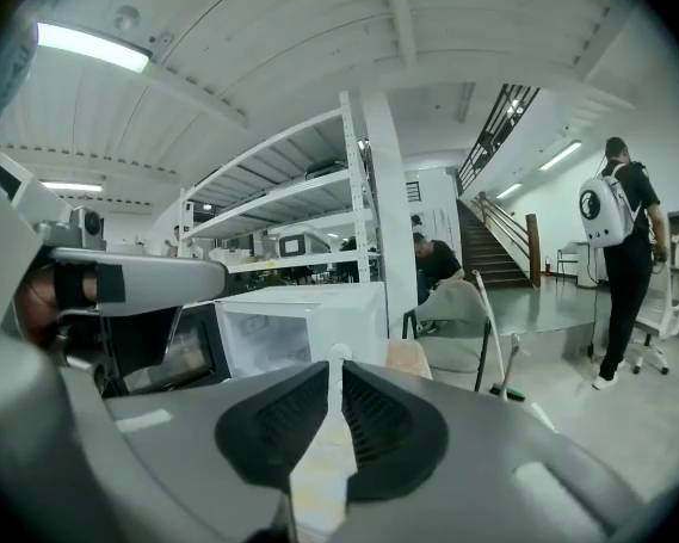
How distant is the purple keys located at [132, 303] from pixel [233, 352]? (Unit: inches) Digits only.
Not visible.
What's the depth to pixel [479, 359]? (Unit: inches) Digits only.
28.0
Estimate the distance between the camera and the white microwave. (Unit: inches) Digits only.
10.6
